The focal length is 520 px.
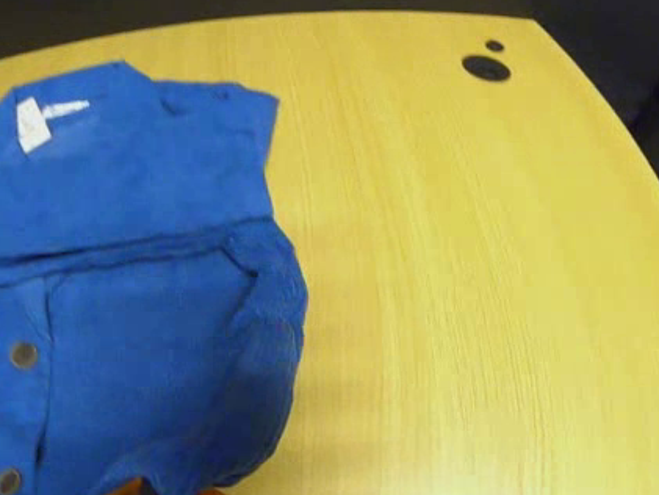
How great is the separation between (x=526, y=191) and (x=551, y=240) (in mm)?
55

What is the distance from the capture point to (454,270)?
362 millimetres

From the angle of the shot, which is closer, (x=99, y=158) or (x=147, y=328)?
(x=147, y=328)

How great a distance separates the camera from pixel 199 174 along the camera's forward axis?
39.0 centimetres

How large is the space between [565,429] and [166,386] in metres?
0.270

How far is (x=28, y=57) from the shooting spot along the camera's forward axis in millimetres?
556

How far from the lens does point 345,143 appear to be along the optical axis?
17.43 inches

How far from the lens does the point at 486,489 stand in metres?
0.268

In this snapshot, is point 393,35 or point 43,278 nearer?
point 43,278

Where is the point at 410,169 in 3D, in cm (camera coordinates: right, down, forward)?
(7.3, -7.4, 42.4)

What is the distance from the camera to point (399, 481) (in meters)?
0.271

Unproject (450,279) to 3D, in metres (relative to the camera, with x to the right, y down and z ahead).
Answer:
(0.089, 0.024, 0.357)

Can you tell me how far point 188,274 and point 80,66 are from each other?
392 millimetres

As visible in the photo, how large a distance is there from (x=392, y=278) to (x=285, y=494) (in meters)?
0.179

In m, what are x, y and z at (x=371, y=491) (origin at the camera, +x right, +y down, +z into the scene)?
(0.036, 0.158, 0.267)

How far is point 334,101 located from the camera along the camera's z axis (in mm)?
481

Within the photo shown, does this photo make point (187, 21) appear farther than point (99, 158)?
Yes

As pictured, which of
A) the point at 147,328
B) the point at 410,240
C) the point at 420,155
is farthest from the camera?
the point at 420,155

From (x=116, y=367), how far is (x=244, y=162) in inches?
8.18

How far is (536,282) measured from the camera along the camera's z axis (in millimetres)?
358

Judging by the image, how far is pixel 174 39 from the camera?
0.560 meters

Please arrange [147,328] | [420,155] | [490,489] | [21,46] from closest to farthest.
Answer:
[490,489] → [147,328] → [420,155] → [21,46]

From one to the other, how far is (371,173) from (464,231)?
9.5 centimetres
